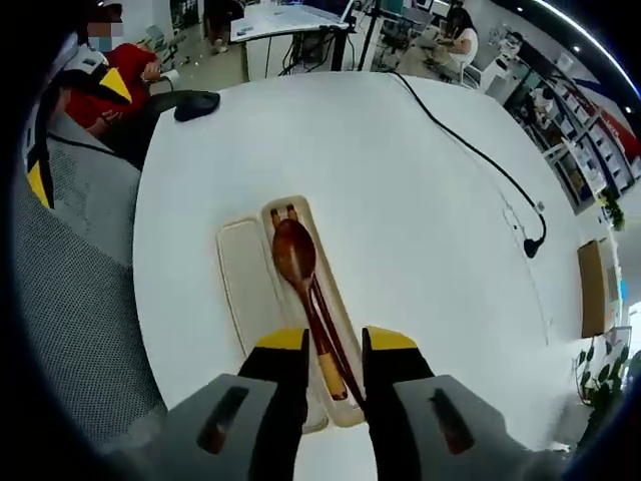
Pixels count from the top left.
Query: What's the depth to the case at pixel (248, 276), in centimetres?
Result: It's roughly 20.2 cm from the lens.
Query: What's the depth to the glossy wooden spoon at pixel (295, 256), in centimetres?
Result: It's roughly 19.1 cm from the lens.
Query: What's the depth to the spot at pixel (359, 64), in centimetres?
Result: It's roughly 149.4 cm from the lens.
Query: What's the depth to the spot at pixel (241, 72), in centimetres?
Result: It's roughly 178.6 cm from the lens.
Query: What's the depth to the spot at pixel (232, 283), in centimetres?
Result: It's roughly 19.7 cm from the lens.
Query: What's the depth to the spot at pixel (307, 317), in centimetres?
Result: It's roughly 18.8 cm from the lens.
